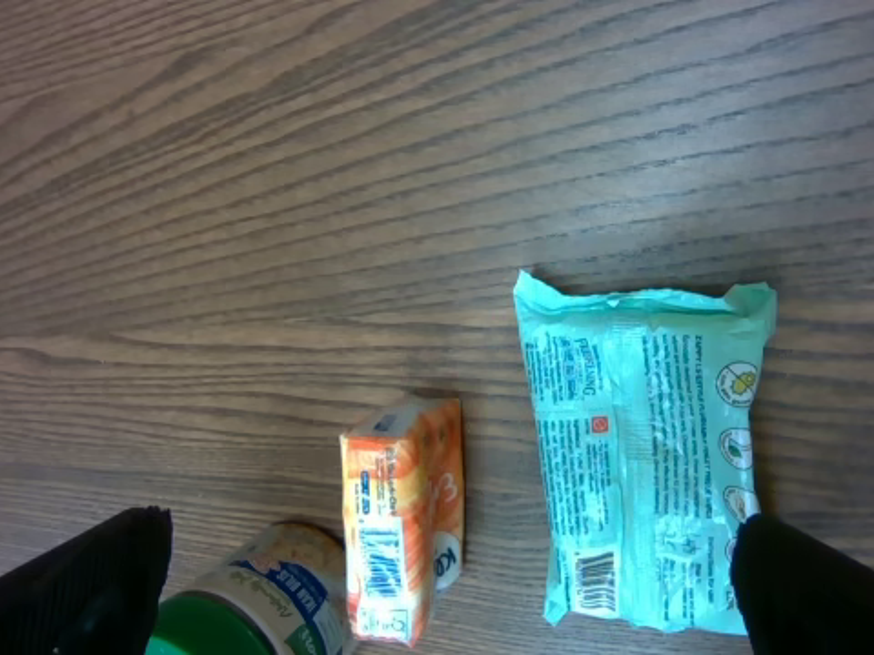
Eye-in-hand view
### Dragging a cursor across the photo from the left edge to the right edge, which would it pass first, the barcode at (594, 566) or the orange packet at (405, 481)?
the orange packet

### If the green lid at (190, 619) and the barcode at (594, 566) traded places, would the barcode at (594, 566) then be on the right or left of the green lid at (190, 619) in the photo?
left

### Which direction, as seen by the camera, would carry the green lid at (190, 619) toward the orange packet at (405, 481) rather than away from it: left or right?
right

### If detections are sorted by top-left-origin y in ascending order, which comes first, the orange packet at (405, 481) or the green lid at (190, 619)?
the orange packet

